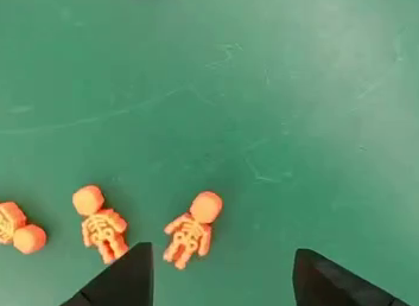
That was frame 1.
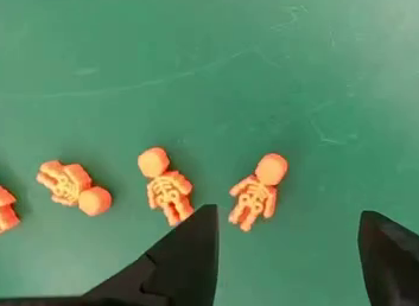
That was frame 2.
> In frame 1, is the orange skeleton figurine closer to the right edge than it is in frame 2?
no
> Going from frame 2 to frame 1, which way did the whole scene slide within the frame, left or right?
left
